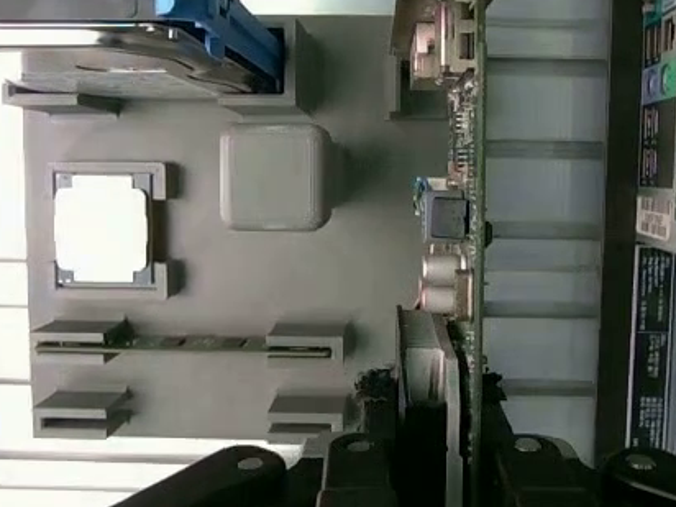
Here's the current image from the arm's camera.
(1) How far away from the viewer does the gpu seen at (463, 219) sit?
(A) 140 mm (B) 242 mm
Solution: (A)
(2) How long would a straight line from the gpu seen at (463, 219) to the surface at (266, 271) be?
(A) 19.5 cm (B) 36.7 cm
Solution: (A)
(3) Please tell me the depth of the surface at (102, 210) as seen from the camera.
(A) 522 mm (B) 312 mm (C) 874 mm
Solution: (B)
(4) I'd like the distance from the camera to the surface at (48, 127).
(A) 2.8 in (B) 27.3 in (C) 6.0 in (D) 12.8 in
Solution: (D)
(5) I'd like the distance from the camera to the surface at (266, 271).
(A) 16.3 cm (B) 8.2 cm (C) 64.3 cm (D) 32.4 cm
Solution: (D)
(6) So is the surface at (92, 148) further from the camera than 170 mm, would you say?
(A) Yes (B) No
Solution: (A)
